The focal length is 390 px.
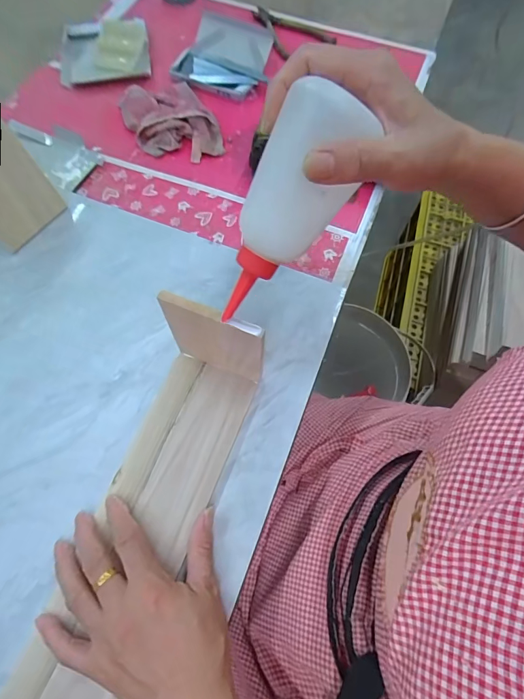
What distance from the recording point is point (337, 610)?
12.34 inches

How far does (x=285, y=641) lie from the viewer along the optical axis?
1.098 feet

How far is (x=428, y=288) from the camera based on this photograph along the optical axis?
91.0cm

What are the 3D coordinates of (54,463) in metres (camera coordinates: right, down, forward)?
(-0.191, 0.105, 0.355)

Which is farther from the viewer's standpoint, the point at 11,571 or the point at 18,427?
the point at 18,427

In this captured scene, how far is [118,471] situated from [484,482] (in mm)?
295

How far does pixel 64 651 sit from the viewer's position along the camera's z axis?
11.12 inches

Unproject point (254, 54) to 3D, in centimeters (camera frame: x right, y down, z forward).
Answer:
(-1.2, -45.9, 60.0)

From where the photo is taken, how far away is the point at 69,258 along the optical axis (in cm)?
44.6

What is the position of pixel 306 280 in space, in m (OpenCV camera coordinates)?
(0.051, -0.079, 0.444)

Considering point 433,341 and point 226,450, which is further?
point 433,341

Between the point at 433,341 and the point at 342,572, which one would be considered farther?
the point at 433,341

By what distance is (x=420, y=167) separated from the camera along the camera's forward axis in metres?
0.224

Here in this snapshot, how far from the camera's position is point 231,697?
25.6 cm

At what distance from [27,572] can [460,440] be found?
35.3cm

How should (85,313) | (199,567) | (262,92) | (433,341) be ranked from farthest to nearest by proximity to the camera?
(433,341)
(262,92)
(85,313)
(199,567)

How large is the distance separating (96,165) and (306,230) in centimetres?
42.0

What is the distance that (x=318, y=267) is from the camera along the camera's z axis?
18.17 inches

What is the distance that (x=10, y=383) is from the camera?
1.254 ft

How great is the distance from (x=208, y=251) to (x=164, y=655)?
1.241ft

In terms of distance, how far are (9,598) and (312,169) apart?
0.399 m

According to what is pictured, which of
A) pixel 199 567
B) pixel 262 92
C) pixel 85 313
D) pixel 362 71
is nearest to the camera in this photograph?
pixel 362 71

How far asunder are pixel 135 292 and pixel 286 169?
0.251 m
